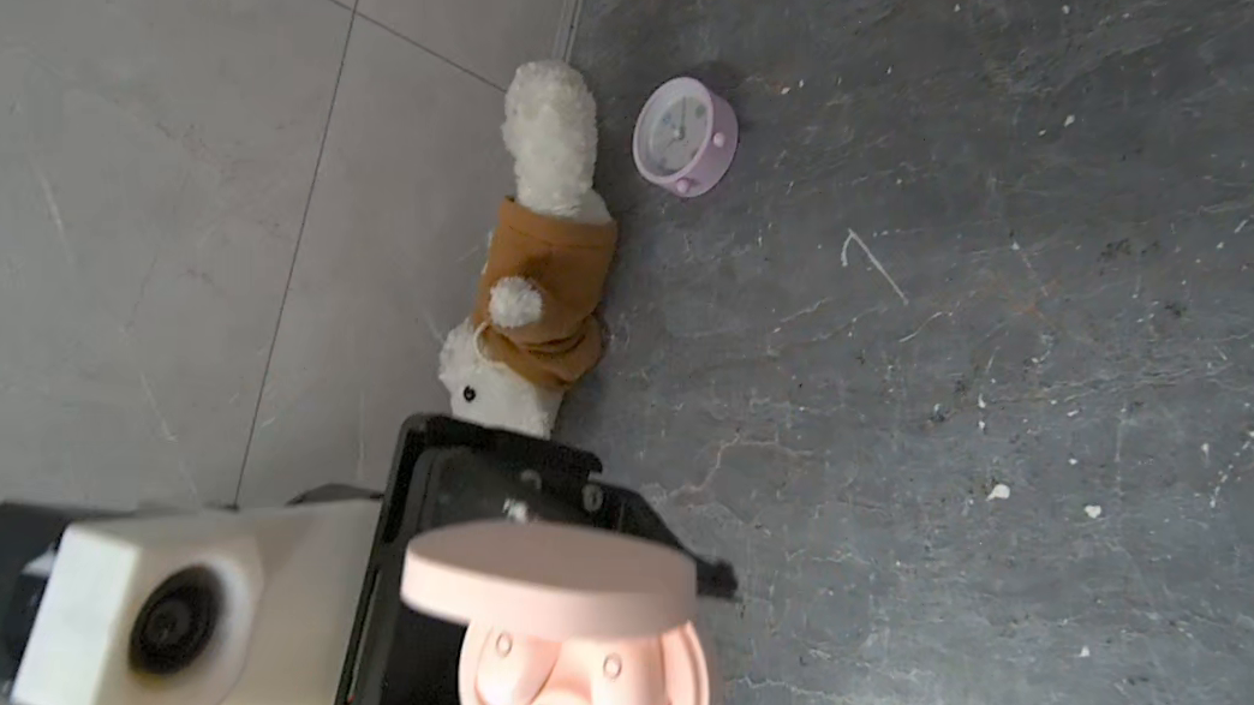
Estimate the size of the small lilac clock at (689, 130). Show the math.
Real size ≈ 8.3 cm
Opposite edges: (654, 184), (715, 93)
Size in pixels = √((715 - 654)² + (184 - 93)²) = 110 px
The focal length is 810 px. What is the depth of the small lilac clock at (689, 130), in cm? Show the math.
Depth = focal length · real size / size in pixels = 810 · 8.3 / 110 = 61.1 cm
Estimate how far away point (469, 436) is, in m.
0.225
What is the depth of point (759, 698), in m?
0.559
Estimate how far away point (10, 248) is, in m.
0.553
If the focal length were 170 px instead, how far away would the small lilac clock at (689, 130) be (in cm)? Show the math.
Depth = focal length · real size / size in pixels = 170 · 8.3 / 110 = 12.8 cm
